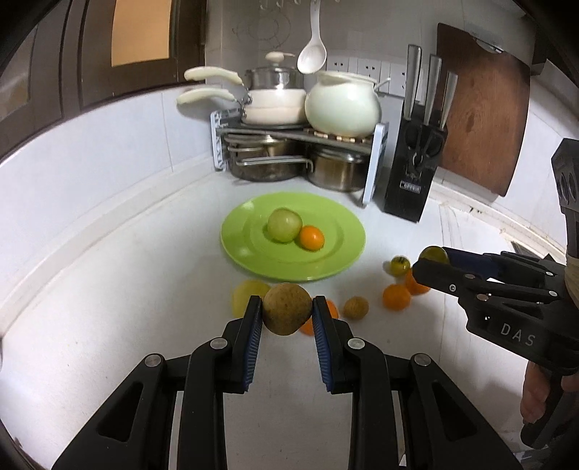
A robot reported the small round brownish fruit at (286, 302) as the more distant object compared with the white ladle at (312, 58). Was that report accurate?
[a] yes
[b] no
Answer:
b
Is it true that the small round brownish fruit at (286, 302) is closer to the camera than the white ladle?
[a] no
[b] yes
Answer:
b
